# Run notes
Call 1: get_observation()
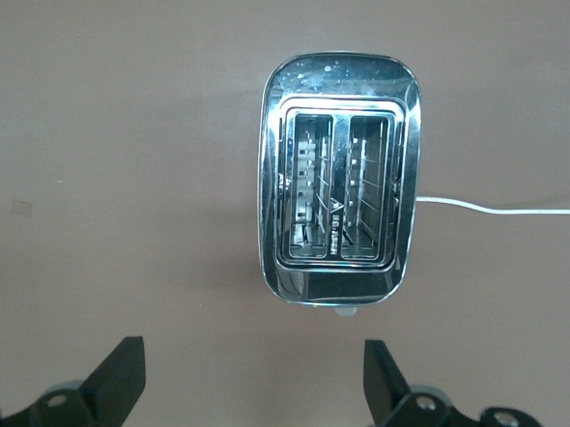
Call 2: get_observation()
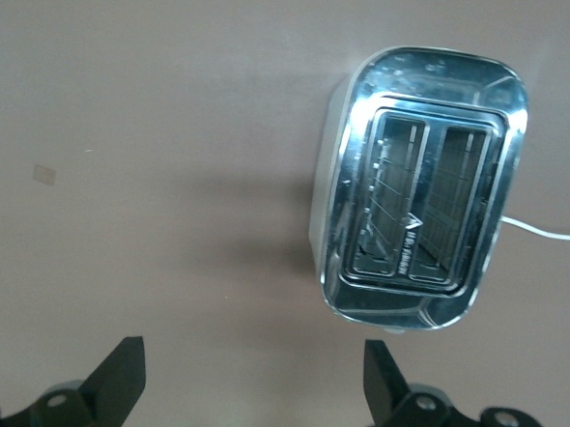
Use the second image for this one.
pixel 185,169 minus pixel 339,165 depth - 18.1 cm.
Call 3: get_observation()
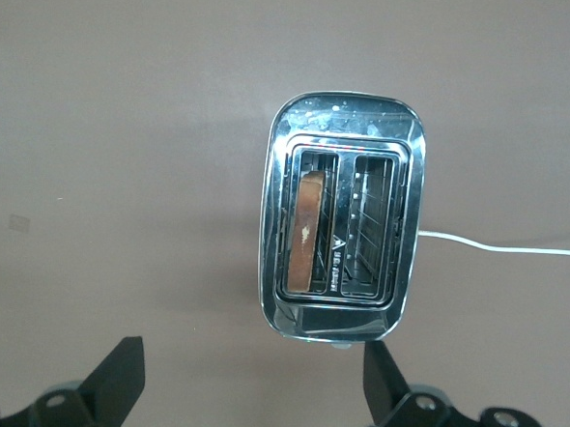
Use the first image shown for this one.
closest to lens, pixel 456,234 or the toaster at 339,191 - The toaster at 339,191.
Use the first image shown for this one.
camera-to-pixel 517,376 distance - 60.1 cm.
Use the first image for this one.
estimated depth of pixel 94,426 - 9.3 cm.
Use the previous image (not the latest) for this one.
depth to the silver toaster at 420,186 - 32.3 cm.
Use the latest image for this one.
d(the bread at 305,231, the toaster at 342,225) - 6.9 cm.
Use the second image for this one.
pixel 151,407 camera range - 59.5 cm.
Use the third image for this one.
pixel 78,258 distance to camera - 55.7 cm.
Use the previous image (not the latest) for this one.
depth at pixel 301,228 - 52.1 cm.
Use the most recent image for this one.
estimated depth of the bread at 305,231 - 31.0 cm.
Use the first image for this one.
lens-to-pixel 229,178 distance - 54.4 cm.
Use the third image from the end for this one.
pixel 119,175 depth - 54.4 cm.
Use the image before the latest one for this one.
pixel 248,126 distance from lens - 48.9 cm.
